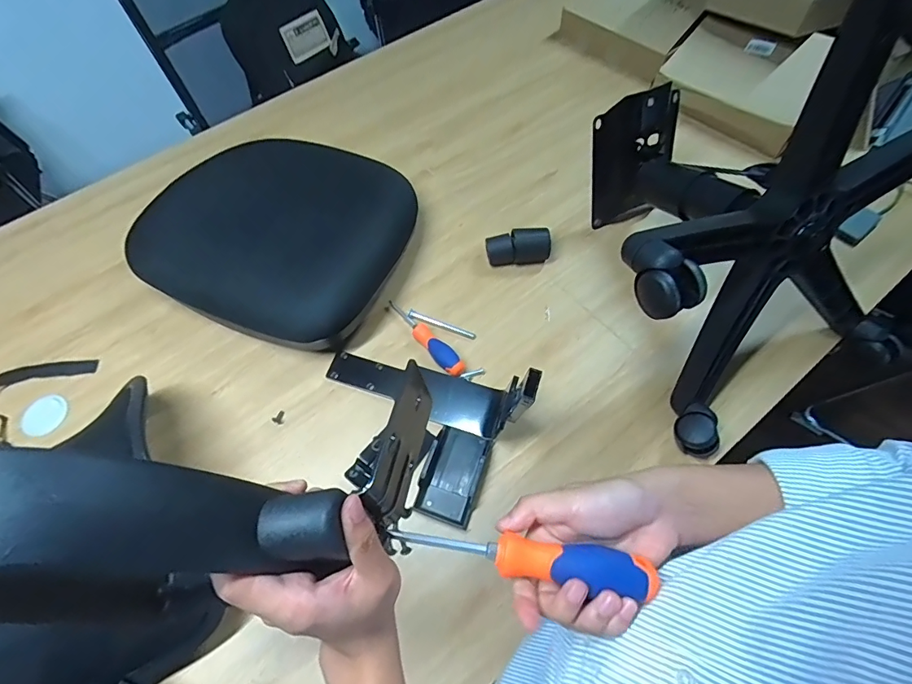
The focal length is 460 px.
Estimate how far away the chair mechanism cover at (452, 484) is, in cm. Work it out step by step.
Endpoints: (469, 432), (438, 520)
Actual span ≈ 12.9 cm
Span in pixels = √((469 − 438)² + (520 − 432)²) = 93 px
Distance = focal length × actual span / span in pixels = 460 × 12.9 / 93 = 63.8 cm
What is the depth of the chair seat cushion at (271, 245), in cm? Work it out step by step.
Endpoints: (152, 200), (371, 308)
Actual span ≈ 42.8 cm
Span in pixels = √((371 − 152)² + (308 − 200)²) = 244 px
Distance = focal length × actual span / span in pixels = 460 × 42.8 / 244 = 80.7 cm
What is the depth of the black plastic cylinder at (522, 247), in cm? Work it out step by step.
Endpoints: (485, 248), (551, 244)
Actual span ≈ 11.6 cm
Span in pixels = √((551 − 485)² + (248 − 244)²) = 66 px
Distance = focal length × actual span / span in pixels = 460 × 11.6 / 66 = 80.8 cm
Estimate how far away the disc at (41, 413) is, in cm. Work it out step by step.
Endpoints: (62, 396), (25, 434)
Actual span ≈ 8.5 cm
Span in pixels = √((62 − 25)² + (434 − 396)²) = 53 px
Distance = focal length × actual span / span in pixels = 460 × 8.5 / 53 = 73.8 cm
